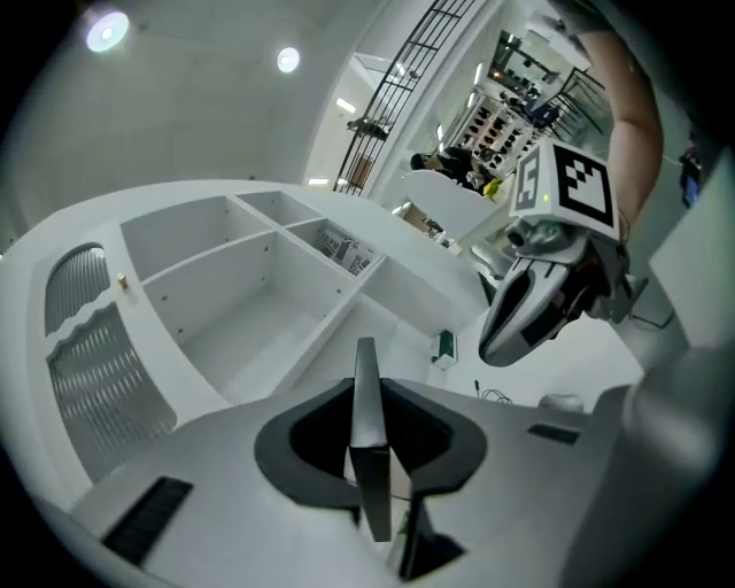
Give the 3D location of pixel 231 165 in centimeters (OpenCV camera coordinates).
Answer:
(-301.2, -286.5, 275.9)

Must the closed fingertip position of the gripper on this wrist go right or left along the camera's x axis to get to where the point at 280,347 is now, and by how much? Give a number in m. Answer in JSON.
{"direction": "left", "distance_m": 0.274}

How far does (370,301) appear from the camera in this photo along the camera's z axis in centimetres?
87.3

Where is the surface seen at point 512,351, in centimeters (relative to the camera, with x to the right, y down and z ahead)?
(12.2, 4.9, 11.5)

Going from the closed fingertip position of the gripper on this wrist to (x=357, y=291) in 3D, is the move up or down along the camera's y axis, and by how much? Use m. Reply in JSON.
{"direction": "up", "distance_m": 0.060}

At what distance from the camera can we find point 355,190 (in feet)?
13.992

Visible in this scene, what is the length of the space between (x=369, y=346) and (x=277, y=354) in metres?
0.456

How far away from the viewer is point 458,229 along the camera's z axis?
1.701 metres

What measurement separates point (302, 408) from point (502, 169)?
4619 millimetres

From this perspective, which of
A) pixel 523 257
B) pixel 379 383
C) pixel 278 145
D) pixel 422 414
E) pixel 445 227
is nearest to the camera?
pixel 422 414

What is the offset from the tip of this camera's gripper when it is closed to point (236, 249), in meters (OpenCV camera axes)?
(-0.350, -0.169, 0.277)

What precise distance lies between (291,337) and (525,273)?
592 millimetres

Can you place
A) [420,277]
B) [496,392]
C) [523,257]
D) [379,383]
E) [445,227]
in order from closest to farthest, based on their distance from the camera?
1. [379,383]
2. [523,257]
3. [496,392]
4. [420,277]
5. [445,227]

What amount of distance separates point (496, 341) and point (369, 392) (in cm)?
11.5

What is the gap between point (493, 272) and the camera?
2.004 meters

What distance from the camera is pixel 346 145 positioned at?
383.2 cm

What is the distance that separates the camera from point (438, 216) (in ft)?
5.627

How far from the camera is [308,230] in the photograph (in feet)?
2.145

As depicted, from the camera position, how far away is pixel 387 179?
3.424m

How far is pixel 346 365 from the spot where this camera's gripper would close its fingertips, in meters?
0.522

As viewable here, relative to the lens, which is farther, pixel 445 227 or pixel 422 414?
pixel 445 227

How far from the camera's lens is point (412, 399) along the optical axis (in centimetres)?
7.7

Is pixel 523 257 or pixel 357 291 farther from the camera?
pixel 357 291

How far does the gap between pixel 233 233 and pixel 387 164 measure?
3.864 metres

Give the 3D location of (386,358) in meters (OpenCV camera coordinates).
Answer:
(0.084, 0.270, 0.684)

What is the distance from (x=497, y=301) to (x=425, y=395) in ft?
0.477

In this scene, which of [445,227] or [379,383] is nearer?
[379,383]
